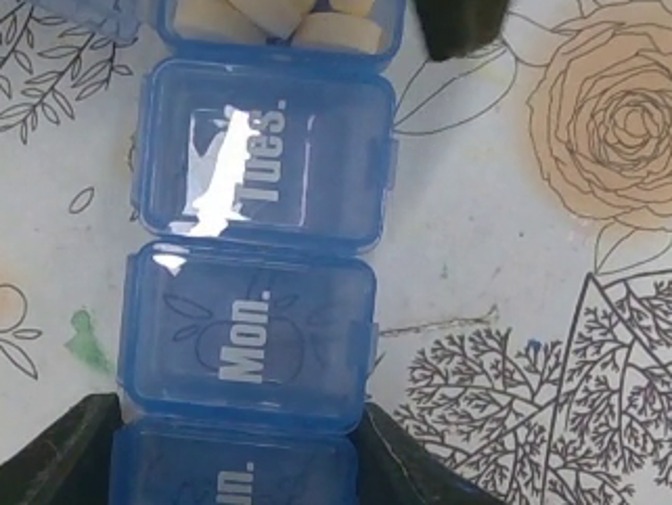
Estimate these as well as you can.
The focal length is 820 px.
I need to know: is pixel (195, 279) over 30 cm from the camera? No
How far is pixel (262, 147) from me, looking through this camera (cm)? Reply in plain English. The camera is 12.8 cm from pixel (262, 147).
what depth is pixel (593, 70) at
Answer in cm. Reply in plain English. Somewhere near 15.7 cm.
